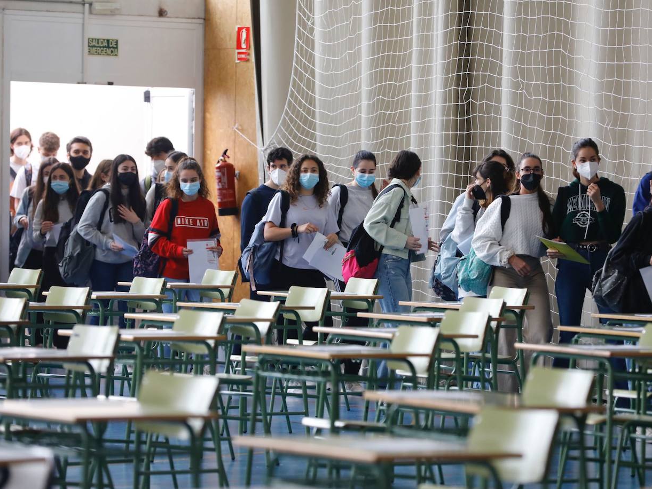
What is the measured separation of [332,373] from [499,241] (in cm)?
592

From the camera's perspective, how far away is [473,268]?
15599 millimetres

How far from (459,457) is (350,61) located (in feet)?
53.0

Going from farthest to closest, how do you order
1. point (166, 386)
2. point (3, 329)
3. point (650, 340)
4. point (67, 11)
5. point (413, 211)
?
point (67, 11) > point (413, 211) > point (3, 329) > point (650, 340) > point (166, 386)

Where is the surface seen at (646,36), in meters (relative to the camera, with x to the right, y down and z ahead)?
(2.42, -1.57, 16.62)

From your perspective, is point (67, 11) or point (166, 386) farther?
point (67, 11)

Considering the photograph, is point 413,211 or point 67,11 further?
point 67,11

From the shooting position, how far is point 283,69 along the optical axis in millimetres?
23249

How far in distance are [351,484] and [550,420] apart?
971 mm

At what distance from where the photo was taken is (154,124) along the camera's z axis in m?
26.9

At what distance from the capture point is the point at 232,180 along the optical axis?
2442 cm

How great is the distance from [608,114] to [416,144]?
3483mm

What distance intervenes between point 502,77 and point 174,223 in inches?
125

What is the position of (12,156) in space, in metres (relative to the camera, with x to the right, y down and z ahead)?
(-3.51, -0.98, 24.66)

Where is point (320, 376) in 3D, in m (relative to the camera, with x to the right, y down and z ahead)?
(-0.03, 0.64, 10.64)

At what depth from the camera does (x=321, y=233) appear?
1709 centimetres

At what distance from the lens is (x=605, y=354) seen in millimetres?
9515

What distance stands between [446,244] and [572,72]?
197 cm

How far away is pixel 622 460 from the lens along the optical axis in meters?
12.4

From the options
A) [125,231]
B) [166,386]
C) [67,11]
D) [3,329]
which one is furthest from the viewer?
[67,11]

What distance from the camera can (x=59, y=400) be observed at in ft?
24.6

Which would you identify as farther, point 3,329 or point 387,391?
point 3,329

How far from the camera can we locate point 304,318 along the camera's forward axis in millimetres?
14513
